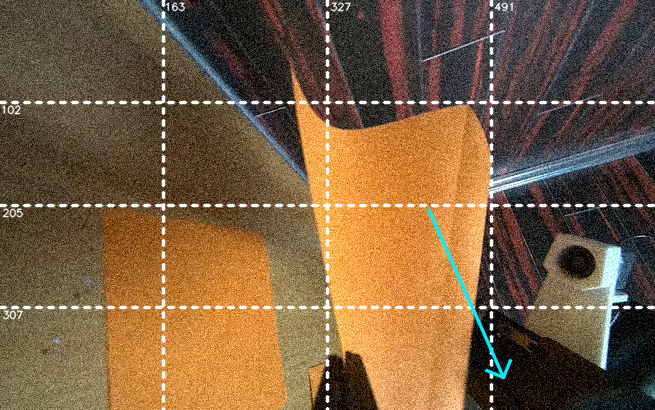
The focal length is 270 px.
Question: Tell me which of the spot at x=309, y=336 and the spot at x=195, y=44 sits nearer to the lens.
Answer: spot at x=195, y=44

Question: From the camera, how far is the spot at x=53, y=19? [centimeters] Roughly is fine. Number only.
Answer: 19

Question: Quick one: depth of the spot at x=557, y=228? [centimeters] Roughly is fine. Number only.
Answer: 70

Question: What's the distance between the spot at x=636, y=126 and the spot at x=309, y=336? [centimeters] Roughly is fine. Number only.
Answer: 91

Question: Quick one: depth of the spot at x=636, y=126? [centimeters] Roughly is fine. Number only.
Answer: 64

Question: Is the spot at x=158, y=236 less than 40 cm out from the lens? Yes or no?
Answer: Yes.

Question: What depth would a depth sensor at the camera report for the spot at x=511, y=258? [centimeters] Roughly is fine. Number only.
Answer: 71

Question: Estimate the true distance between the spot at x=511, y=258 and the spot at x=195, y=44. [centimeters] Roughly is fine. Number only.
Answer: 83

